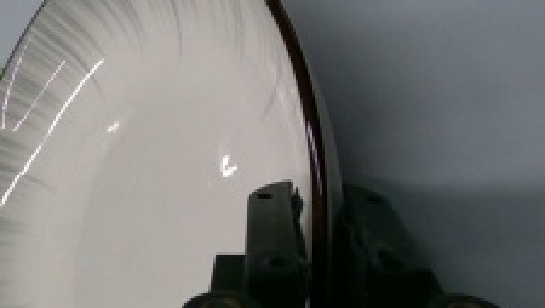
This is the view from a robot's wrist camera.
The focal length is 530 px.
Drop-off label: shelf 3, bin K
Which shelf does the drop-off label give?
Shelf 3
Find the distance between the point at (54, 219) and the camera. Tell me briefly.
About 202 millimeters from the camera.
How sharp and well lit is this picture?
It is rather dim and soft, with a few bright reflections on the glossy surface.
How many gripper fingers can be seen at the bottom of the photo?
Two
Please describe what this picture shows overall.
A shiny white dish with a dark brown rim and grey streaks near its edge fills the left side of the view. Dark gripper fingers are at the bottom, one on either side of the rim. The background on the right is plain and bluish grey.
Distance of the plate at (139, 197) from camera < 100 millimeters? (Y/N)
N
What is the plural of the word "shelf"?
The plural of "shelf" is "shelves".
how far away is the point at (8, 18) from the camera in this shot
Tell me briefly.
Looks like 295 millimeters.
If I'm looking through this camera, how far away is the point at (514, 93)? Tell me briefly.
Roughly 102 millimeters from the viewpoint.
